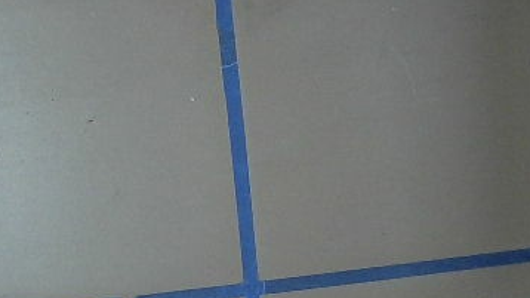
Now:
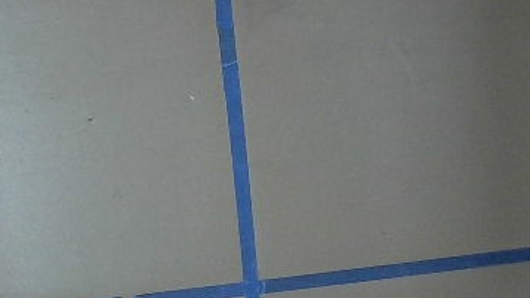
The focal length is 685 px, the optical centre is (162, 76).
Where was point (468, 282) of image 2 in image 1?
[468, 283]
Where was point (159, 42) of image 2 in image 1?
[159, 43]
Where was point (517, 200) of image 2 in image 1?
[516, 202]
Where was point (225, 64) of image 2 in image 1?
[225, 66]
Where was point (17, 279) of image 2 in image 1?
[17, 280]
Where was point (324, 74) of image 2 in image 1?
[324, 76]
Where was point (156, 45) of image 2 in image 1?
[156, 46]
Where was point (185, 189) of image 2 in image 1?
[186, 190]
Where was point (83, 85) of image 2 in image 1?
[84, 86]
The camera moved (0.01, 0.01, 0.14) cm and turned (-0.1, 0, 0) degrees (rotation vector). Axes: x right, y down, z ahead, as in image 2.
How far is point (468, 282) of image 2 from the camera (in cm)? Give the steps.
In image 1: (468, 283)
Lens distortion: small
Corrected for the turn = (468, 283) rotated by (0.1, 0, 0) degrees = (468, 282)
Disparity in x = 468 - 468 = 0 px, too small to triangulate
Depth by eye ≈ 47.1 cm
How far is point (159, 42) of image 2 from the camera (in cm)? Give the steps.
In image 1: (159, 43)
Lens distortion: small
Corrected for the turn = (159, 43) rotated by (0.1, 0, 0) degrees = (159, 42)
Disparity in x = 159 - 159 = 0 px, too small to triangulate
Depth by eye ≈ 43.7 cm
